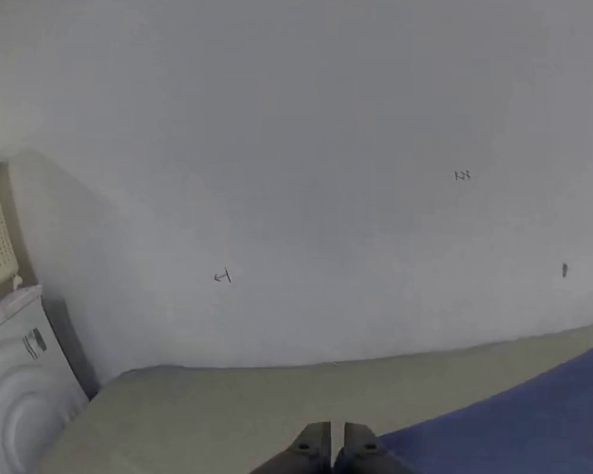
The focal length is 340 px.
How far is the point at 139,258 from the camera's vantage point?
0.91m

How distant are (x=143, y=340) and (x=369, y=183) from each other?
2.700ft

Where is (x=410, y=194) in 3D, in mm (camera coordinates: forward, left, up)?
(777, -270, 106)

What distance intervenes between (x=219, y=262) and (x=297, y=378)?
0.36 metres

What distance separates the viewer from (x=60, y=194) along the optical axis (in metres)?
0.89

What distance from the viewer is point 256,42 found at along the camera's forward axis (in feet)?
2.39

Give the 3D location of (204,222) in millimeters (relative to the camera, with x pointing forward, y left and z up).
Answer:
(857, 237, 40)

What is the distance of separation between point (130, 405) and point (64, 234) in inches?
22.25

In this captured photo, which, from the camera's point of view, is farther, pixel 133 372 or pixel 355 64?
pixel 133 372

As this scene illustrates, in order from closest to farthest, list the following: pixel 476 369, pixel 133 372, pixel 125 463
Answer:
pixel 125 463
pixel 476 369
pixel 133 372

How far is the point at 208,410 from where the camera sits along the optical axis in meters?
0.73

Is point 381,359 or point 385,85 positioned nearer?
point 385,85

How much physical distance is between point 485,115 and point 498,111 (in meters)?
0.04

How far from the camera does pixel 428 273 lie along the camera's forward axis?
81.6cm

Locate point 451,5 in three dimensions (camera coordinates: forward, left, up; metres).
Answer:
(0.648, -0.348, 0.586)

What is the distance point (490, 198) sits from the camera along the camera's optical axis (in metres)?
0.75

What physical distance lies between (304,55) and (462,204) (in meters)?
0.52

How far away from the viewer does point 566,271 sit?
0.77 meters

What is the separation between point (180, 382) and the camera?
0.86 metres

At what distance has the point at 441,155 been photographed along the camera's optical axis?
74.5 centimetres

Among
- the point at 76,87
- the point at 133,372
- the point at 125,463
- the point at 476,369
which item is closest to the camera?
the point at 125,463

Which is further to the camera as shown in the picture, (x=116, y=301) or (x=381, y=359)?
(x=116, y=301)

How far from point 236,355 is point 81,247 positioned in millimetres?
592
